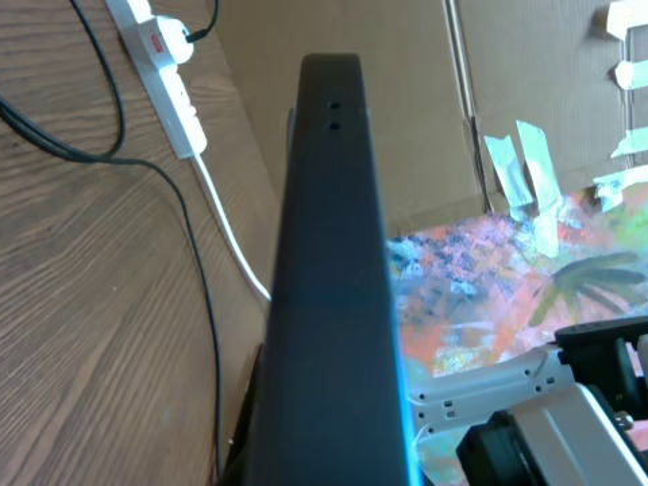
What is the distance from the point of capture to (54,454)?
0.267 metres

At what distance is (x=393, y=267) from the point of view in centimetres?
102.1

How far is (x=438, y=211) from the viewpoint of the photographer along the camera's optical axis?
963mm

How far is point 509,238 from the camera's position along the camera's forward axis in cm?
98.2

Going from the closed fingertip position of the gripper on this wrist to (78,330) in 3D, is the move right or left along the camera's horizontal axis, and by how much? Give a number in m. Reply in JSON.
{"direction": "left", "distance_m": 0.174}

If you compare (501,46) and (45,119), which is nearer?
(45,119)

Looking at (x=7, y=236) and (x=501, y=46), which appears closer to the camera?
(x=7, y=236)

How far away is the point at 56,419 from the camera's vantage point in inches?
10.80

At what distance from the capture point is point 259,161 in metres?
0.896

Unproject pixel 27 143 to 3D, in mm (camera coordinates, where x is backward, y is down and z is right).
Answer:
(-311, -70, -209)

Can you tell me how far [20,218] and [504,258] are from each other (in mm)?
942

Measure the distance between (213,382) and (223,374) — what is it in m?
0.025

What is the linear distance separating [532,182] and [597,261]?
0.259m

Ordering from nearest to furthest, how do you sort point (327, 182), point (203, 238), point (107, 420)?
point (327, 182) → point (107, 420) → point (203, 238)

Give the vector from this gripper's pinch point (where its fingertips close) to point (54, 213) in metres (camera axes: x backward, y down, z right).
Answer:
(-0.223, -0.055, -0.195)

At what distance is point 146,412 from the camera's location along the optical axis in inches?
14.03

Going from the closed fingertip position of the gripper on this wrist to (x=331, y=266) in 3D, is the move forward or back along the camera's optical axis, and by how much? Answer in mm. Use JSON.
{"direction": "back", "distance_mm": 31}

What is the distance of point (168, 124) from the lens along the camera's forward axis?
0.517 meters

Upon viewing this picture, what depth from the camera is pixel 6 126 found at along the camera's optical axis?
0.973ft

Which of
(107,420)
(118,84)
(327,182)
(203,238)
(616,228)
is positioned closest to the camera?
(327,182)

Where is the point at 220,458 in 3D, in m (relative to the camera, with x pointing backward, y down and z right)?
(-0.069, 0.034, -0.016)

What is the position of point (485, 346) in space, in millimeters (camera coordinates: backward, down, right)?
(-1096, 261, 407)

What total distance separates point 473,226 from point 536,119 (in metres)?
0.254

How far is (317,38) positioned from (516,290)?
2.353 ft

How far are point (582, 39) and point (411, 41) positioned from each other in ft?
1.072

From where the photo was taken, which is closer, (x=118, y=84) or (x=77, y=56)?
(x=77, y=56)

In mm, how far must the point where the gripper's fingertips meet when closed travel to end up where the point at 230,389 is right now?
443
